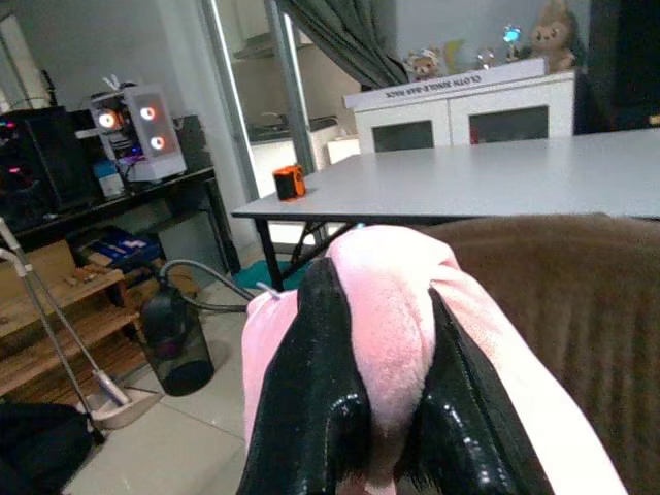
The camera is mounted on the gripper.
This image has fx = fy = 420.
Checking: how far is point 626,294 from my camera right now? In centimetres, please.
Somewhere near 53.6 centimetres.
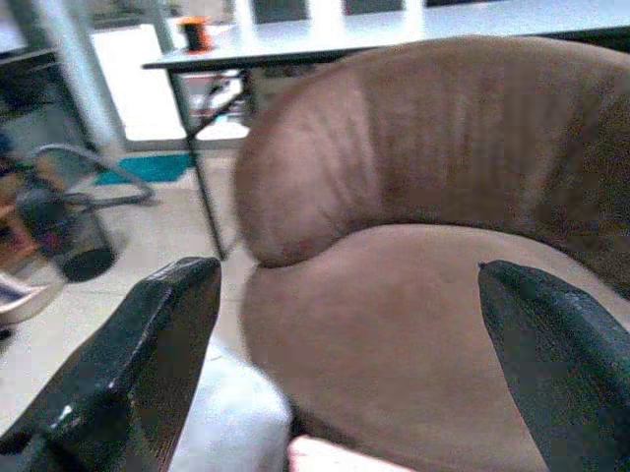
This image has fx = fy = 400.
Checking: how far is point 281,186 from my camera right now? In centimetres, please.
Somewhere near 72.9 centimetres.
